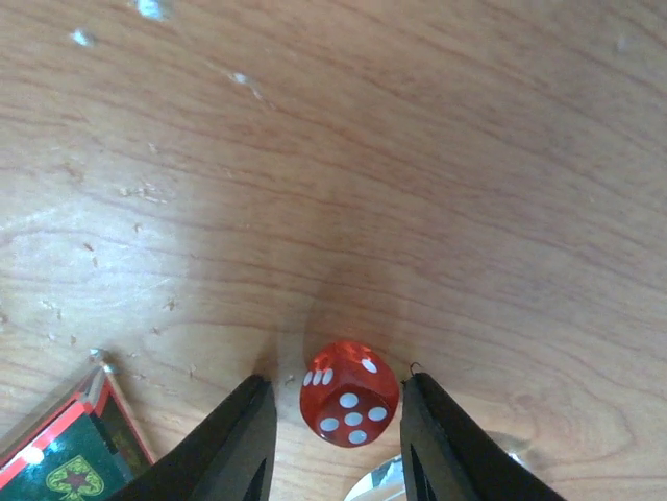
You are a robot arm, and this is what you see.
Operator: Hey, which is nearer the camera, the spot at pixel column 622, row 67 or the spot at pixel column 176, row 424? Format: JSON
Robot: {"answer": "spot at pixel column 622, row 67"}
Operator: Hey, which is nearer the camera, the spot at pixel column 297, row 383 or the spot at pixel column 168, row 32? Format: JSON
Robot: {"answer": "spot at pixel column 168, row 32"}
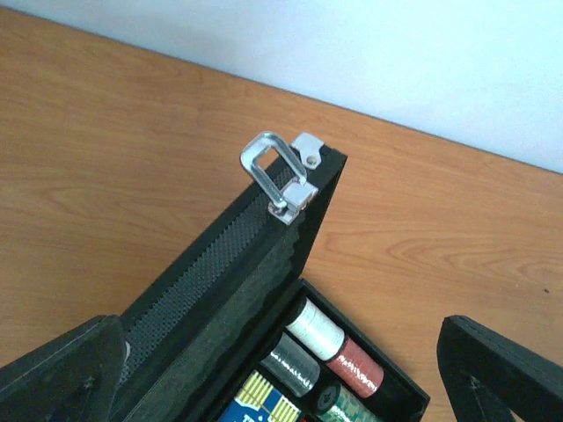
Operator: Hey, which is nearer the camera, the spot at pixel column 47, row 401 or the spot at pixel column 28, row 85? Format: JSON
Robot: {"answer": "spot at pixel column 47, row 401"}
Operator: Hey, which is nearer the camera, the spot at pixel column 456, row 181 or the spot at pixel column 435, row 338? Format: JSON
Robot: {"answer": "spot at pixel column 435, row 338"}
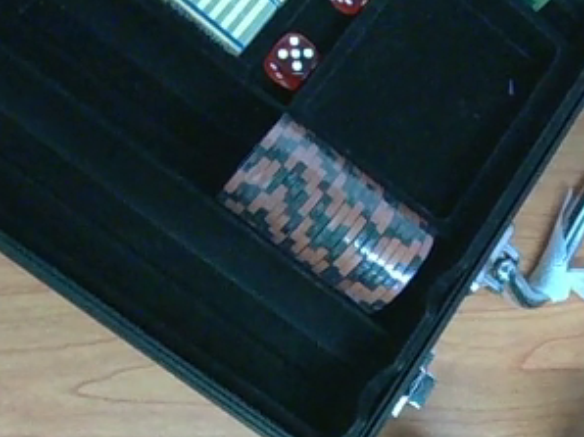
Operator: Hey, which is nearer the camera, the spot at pixel column 2, row 414 or the spot at pixel column 420, row 51? Format: JSON
Robot: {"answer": "spot at pixel column 2, row 414"}
